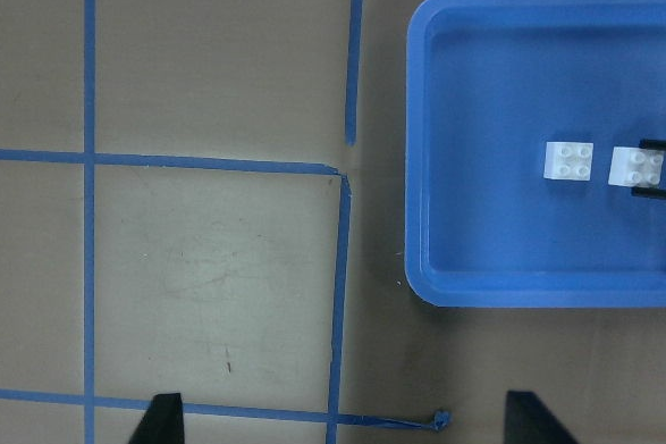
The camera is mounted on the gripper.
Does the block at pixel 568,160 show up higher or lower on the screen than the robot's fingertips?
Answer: higher
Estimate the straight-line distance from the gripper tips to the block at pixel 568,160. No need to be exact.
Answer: 0.37m
